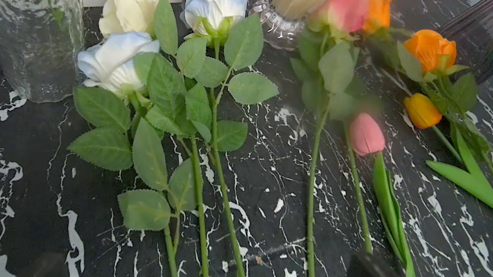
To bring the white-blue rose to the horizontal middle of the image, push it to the right.
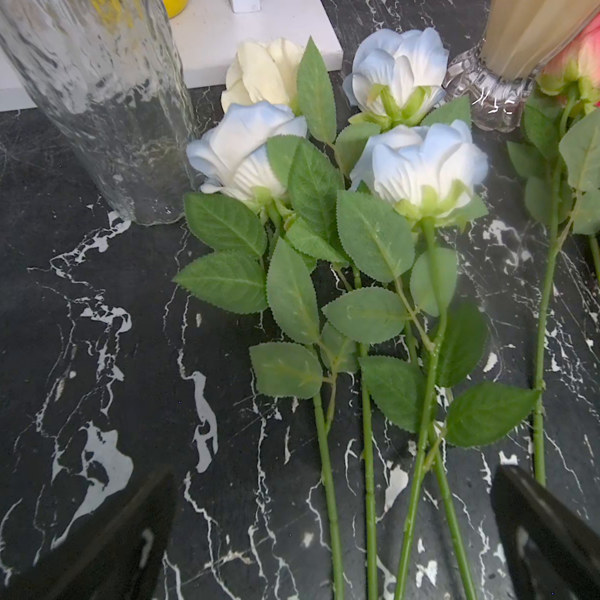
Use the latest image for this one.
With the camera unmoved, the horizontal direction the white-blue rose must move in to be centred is left.
